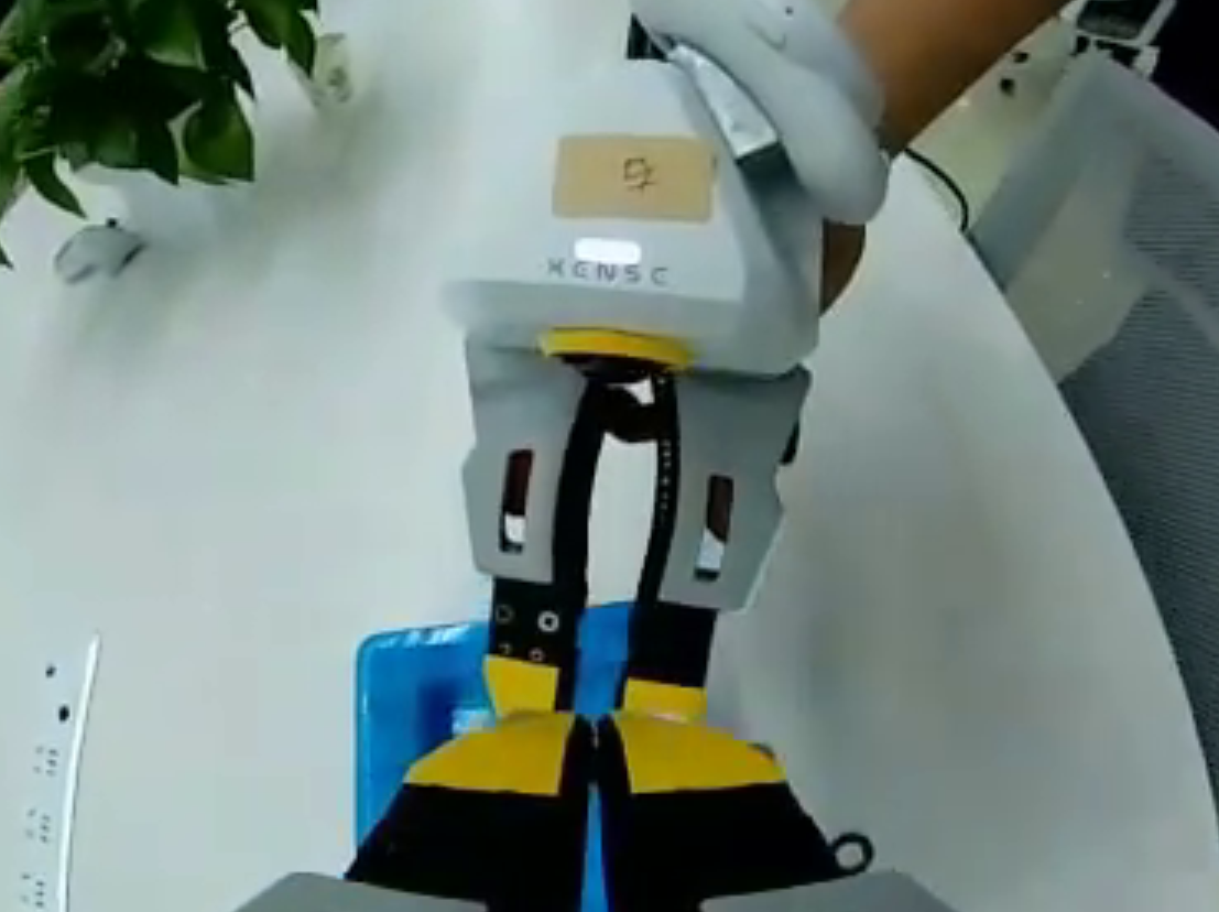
Okay, and how long is the tan sticker? (Unit: centimetres)
2.5 cm
I'd like to know the distance between the tan sticker at (609, 180) and the blue container at (417, 675). (Unit: centimetres)
23.7 cm
